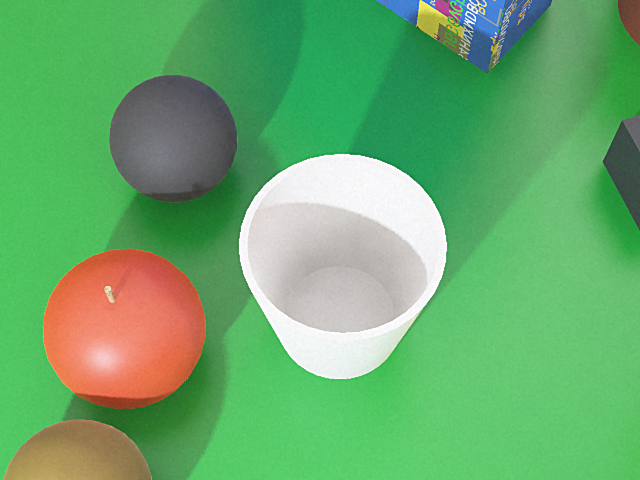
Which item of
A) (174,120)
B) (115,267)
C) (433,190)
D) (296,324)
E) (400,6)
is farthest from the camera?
(400,6)

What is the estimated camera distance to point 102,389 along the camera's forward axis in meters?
0.407

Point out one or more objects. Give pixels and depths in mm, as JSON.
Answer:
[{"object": "ball", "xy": [173, 138], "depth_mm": 445}]

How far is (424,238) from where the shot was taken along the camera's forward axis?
41.3 centimetres

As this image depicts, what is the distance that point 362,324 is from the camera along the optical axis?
46.0 cm

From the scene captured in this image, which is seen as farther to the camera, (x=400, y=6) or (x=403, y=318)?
(x=400, y=6)

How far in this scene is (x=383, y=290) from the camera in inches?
18.39

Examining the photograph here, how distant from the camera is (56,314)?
16.15 inches

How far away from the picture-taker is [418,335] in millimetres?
462

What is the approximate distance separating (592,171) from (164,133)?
201 millimetres

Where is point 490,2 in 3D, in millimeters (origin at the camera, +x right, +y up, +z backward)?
(77, 108, -480)

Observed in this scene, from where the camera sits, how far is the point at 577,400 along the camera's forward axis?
44.9 centimetres

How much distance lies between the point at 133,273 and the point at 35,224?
0.097 m

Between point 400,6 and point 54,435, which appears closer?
point 54,435

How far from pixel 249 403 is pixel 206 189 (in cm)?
9.5

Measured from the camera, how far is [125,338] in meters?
0.401

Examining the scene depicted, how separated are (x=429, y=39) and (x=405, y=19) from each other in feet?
0.055

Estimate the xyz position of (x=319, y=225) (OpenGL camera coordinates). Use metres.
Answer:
(0.000, 0.006, -0.445)
